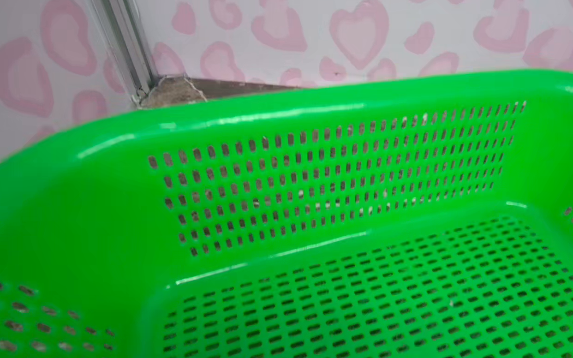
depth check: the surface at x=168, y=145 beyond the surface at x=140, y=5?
no
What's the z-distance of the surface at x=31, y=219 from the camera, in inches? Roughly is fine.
around 7 inches
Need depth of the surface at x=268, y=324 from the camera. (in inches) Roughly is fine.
around 8 inches
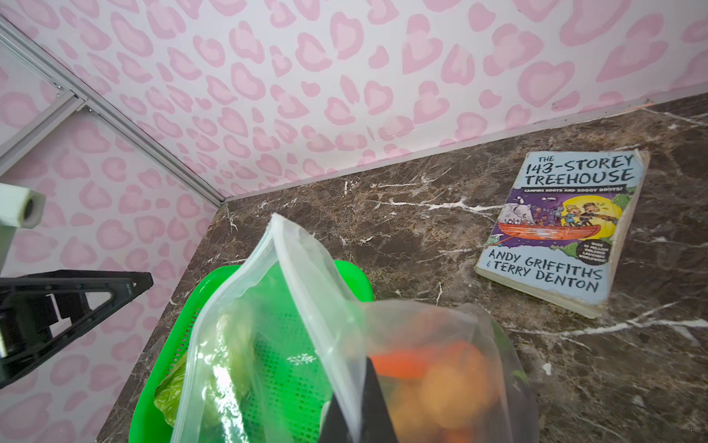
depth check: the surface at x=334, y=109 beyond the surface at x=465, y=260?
yes
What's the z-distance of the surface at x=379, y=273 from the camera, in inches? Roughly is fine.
around 17 inches
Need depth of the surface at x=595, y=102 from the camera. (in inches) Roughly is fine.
around 17 inches
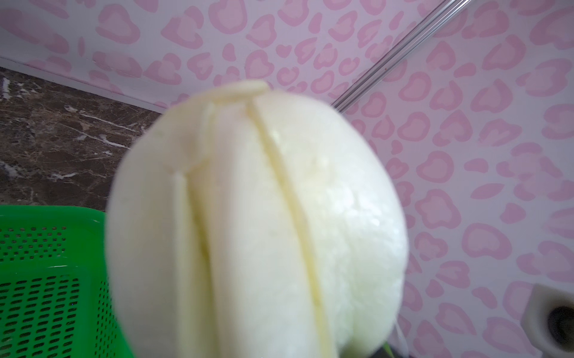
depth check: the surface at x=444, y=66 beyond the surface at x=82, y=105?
yes
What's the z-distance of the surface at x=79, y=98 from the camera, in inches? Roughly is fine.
around 15 inches
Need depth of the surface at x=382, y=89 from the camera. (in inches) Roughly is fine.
around 23 inches
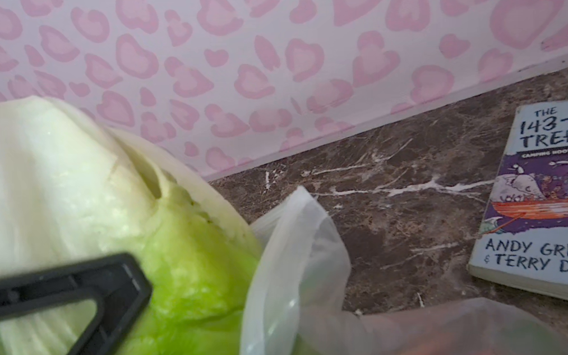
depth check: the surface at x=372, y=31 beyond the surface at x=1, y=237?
yes
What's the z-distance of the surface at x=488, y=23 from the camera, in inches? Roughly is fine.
around 20 inches
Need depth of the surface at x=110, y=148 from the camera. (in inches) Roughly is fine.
around 5 inches
